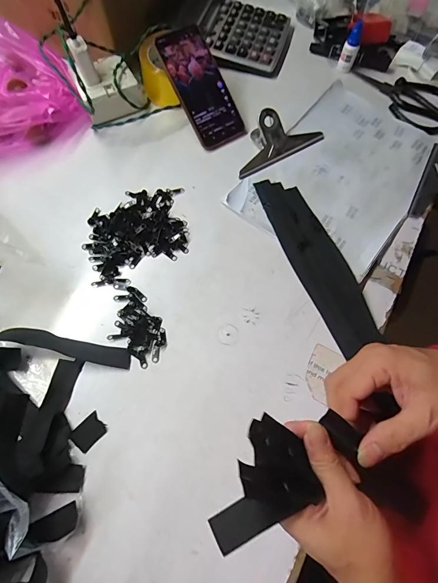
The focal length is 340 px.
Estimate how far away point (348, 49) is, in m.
0.55
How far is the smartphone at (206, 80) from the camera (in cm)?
50.2
